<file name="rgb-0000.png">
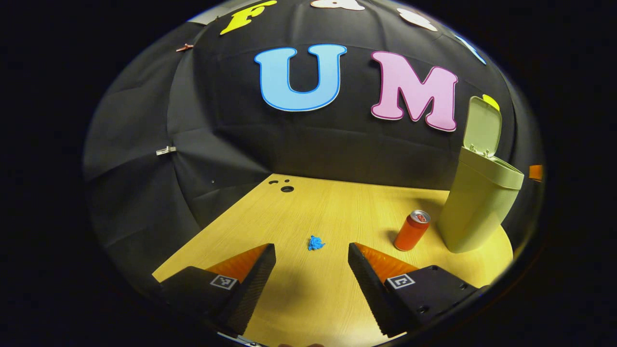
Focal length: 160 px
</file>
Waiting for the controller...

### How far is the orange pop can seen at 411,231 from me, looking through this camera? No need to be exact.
271 mm.

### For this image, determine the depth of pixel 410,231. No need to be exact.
273 mm.

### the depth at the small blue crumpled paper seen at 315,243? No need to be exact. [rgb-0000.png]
344 mm.

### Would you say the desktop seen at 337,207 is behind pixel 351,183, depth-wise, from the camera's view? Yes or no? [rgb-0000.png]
No.

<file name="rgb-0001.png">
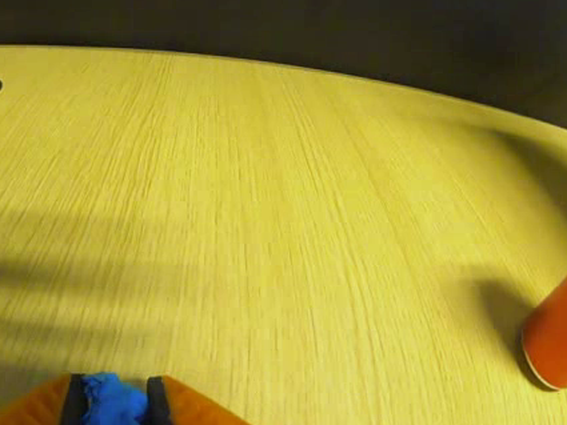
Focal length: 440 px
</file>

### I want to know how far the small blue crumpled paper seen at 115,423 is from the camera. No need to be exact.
111 mm.

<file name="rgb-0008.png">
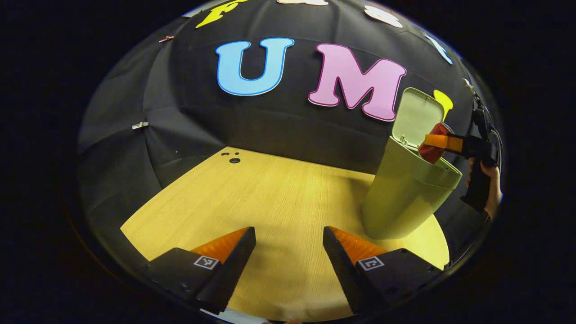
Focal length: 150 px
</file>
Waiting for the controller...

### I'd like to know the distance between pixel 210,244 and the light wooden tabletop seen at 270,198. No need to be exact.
368 mm.

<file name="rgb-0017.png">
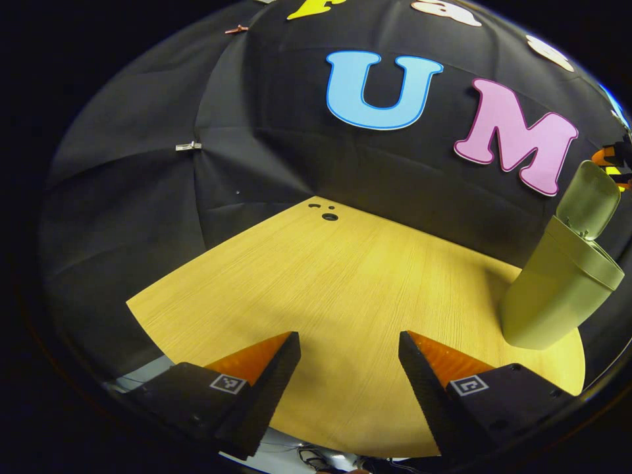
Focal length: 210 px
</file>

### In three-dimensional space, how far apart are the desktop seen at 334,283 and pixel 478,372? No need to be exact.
362 mm.

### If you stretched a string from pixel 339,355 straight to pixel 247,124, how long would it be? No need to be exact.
817 mm.

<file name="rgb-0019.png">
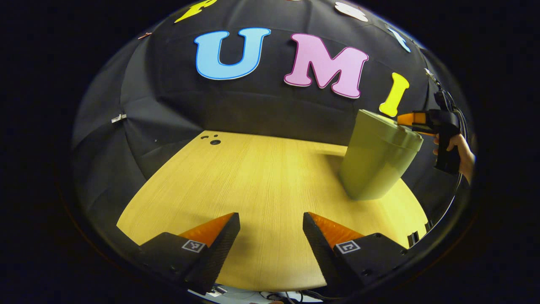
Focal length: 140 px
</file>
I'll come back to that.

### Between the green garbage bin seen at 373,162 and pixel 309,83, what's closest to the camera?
The green garbage bin seen at 373,162.

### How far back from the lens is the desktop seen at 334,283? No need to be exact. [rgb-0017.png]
420 mm.

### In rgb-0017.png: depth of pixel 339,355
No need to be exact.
269 mm.

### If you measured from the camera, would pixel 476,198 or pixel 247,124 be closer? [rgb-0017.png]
Pixel 476,198.

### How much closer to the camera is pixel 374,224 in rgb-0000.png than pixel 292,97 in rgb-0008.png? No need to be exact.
83 mm.

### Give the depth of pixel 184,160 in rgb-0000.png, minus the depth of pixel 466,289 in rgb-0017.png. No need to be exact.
110 mm.

